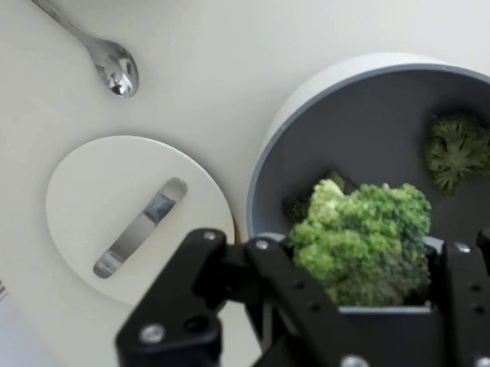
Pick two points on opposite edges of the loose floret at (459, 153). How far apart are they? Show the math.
True span ≈ 5.8 cm
Edges: (445, 115), (468, 176)
Apparent span = √((468 − 445)² + (176 − 115)²) = 65 px
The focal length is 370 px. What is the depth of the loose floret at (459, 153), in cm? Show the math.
Depth = focal length × true span ÷ apparent span = 370 × 5.8 ÷ 65 = 33.0 cm
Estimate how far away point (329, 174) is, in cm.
34.7
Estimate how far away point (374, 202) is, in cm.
13.6
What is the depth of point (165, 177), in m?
0.36
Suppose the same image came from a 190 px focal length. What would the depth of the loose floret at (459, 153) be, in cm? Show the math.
Depth = focal length × true span ÷ apparent span = 190 × 5.8 ÷ 65 = 17.0 cm
